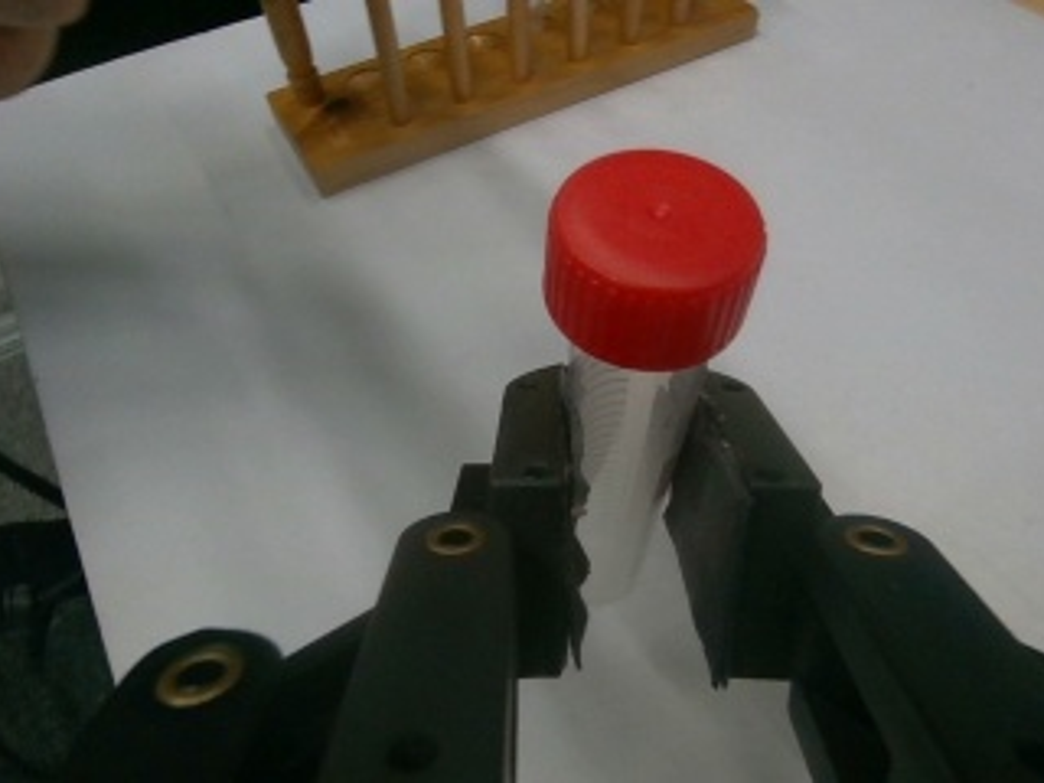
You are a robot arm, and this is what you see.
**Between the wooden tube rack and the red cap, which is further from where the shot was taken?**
The wooden tube rack

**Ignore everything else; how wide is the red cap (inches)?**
0.6in

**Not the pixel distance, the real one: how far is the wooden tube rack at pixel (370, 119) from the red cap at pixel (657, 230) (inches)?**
11.6in

